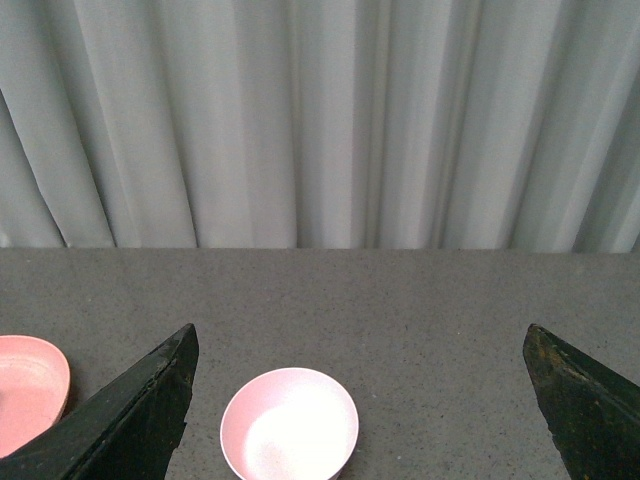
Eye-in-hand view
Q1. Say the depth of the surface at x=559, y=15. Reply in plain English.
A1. Along the camera's viewing axis, the surface at x=559, y=15 is 50.3 centimeters out.

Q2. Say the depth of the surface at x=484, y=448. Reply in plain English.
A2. Along the camera's viewing axis, the surface at x=484, y=448 is 37.4 centimeters out.

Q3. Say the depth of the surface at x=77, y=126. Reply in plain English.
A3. Along the camera's viewing axis, the surface at x=77, y=126 is 59.0 centimeters out.

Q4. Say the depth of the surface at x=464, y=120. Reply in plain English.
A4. Along the camera's viewing axis, the surface at x=464, y=120 is 62.9 centimeters out.

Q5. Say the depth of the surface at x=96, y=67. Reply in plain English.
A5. Along the camera's viewing axis, the surface at x=96, y=67 is 50.7 centimeters out.

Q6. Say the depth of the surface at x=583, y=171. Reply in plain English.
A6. Along the camera's viewing axis, the surface at x=583, y=171 is 61.2 centimeters out.

